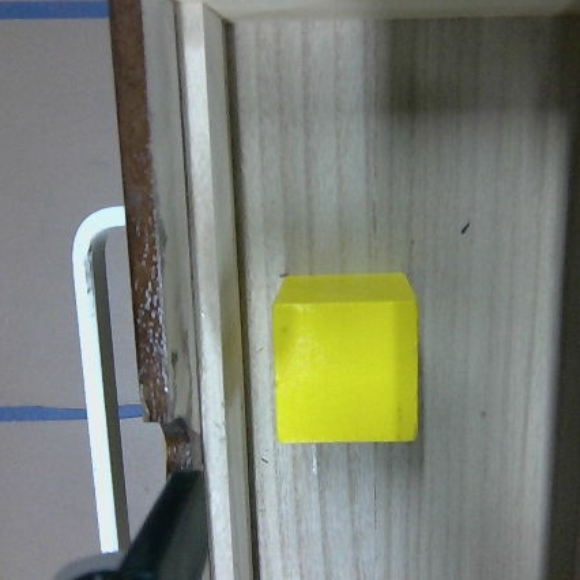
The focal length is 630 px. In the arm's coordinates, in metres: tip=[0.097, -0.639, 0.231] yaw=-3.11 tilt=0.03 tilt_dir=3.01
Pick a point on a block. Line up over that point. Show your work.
Block: pixel (345, 328)
Going straight down, the gripper lands at: (376, 401)
Offset right in the image ≈ -0.010 m
Offset up in the image ≈ 0.027 m
Image right, in the arm's axes = (cos(yaw), sin(yaw)) = (cos(-3.11), sin(-3.11)) = (-1.000, -0.032)
Image up, in the arm's axes = (-sin(yaw), cos(yaw)) = (0.032, -1.000)
Move = offset right · image right + offset up · image up = -0.010 · (-1.000, -0.032) + 0.027 · (0.032, -1.000) = (0.011, -0.027) m
Goal = tip + move = (0.097, -0.639) + (0.011, -0.027) = (0.108, -0.666) m
Distance to move = √(0.011² + (-0.027)²) = 0.029 m
Lined up to begin with (within 0.02 m)? 0.029 ≥ 0.02, so no
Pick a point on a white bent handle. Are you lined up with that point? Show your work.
White bent handle: pixel (87, 252)
Going straight down, the gripper lands at: (376, 401)
Offset right in the image ≈ -0.100 m
Offset up in the image ≈ 0.053 m
Image right, in the arm's axes = (cos(yaw), sin(yaw)) = (cos(-3.11), sin(-3.11)) = (-1.000, -0.032)
Image up, in the arm's axes = (-sin(yaw), cos(yaw)) = (0.032, -1.000)
Move = offset right · image right + offset up · image up = -0.100 · (-1.000, -0.032) + 0.053 · (0.032, -1.000) = (0.102, -0.050) m
Goal = tip + move = (0.097, -0.639) + (0.102, -0.050) = (0.199, -0.689) m
Distance to move = √(0.102² + (-0.050)²) = 0.114 m
Lined up (within 0.02 m)? 0.114 ≥ 0.02, so no
